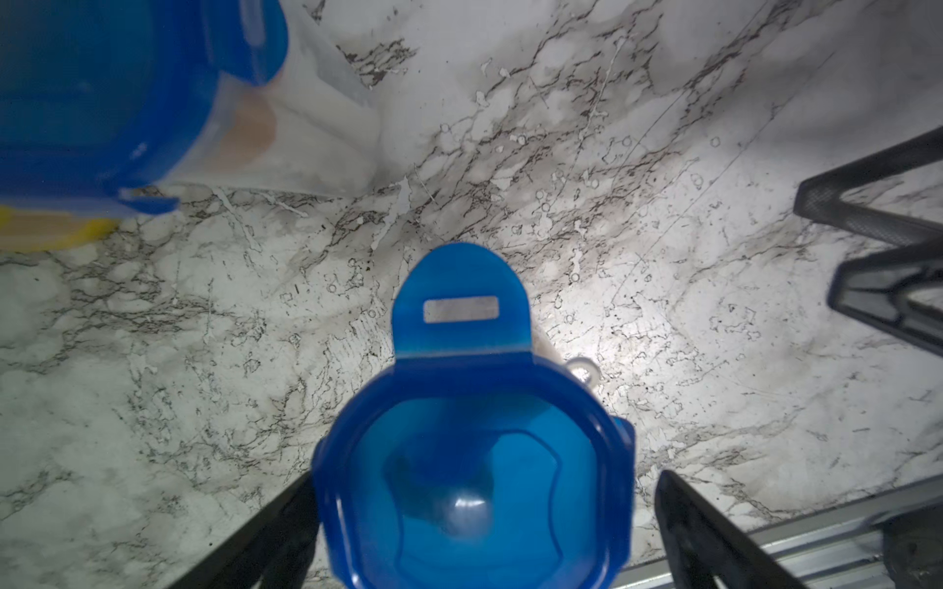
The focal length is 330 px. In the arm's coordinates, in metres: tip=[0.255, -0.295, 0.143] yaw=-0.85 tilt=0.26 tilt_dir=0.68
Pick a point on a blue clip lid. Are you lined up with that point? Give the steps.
Blue clip lid: pixel (109, 68)
Spot straight below the gripper: (482, 486)
Error right in the image ≈ -0.074 m
Error up in the image ≈ 0.097 m
Image right, in the arm's axes = (cos(yaw), sin(yaw)) = (cos(-0.85), sin(-0.85)) = (0.660, -0.751)
Image up, in the arm's axes = (-sin(yaw), cos(yaw)) = (0.751, 0.660)
Move = error right × image right + error up × image up = -0.074 × (0.660, -0.751) + 0.097 × (0.751, 0.660) = (0.024, 0.120) m
Target = tip + move = (0.255, -0.295) + (0.024, 0.120) = (0.279, -0.175) m
Distance to move = √(0.024² + 0.120²) = 0.122 m
Lined up (within 0.02 m)? 0.122 ≥ 0.02, so no
